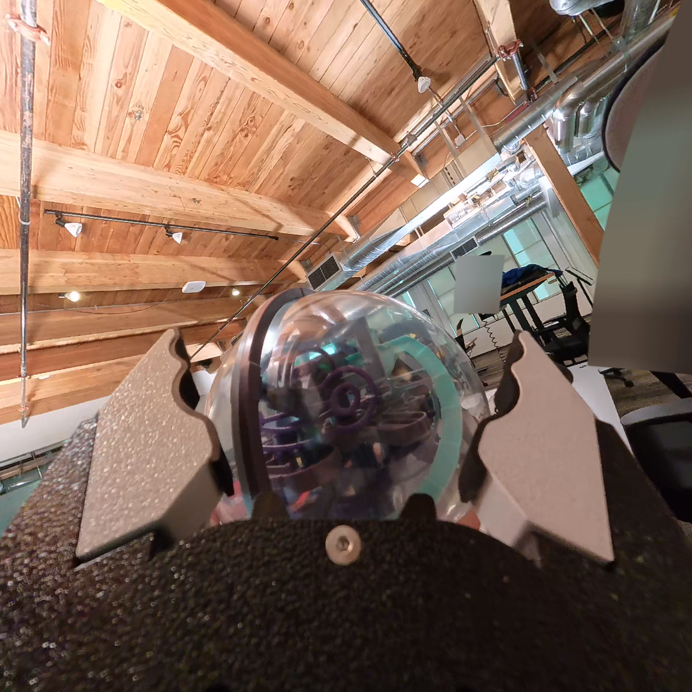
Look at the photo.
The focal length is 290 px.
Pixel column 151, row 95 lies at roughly 6.4 feet from the camera.
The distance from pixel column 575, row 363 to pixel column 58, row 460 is 12.3 feet.
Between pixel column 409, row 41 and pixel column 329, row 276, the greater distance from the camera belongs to pixel column 329, row 276.
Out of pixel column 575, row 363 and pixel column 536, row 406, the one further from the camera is pixel column 575, row 363.
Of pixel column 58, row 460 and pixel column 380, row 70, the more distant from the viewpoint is pixel column 380, row 70.
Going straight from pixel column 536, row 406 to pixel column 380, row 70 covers 11.3 feet.
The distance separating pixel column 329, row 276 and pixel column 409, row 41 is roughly 8.5 feet.
